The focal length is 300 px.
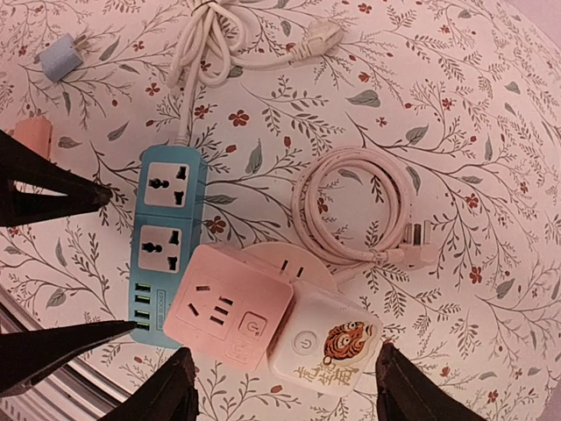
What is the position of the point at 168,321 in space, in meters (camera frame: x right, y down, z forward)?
(-0.064, 0.063, 0.152)

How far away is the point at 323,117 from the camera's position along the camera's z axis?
0.26 metres

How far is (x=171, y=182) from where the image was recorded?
0.22 meters

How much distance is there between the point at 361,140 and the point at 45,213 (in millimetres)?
253

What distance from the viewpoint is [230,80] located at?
26.1cm

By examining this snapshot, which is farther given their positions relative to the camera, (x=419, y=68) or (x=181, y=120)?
(x=419, y=68)

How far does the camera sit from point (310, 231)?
0.25 metres

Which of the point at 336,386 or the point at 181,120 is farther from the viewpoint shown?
the point at 181,120

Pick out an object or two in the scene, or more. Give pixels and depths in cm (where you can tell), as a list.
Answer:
- white cable [202,44]
- pink cube socket [228,307]: 15.4 cm
- coiled pink cable [351,206]
- small blue block [61,54]: 22.7 cm
- loose plug [414,246]: 24.5 cm
- blue power strip [166,237]: 21.3 cm

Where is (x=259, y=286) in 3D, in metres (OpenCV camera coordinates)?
(-0.012, 0.042, 0.156)

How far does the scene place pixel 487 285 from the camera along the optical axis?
0.26m

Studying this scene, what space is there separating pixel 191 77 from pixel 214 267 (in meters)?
0.18

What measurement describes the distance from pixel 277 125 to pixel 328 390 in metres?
0.21

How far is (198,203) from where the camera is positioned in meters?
0.23

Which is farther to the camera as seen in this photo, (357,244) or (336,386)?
(357,244)

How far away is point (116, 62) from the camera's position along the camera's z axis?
25.6 cm

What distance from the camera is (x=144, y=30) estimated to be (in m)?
0.26

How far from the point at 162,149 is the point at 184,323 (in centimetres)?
13.5
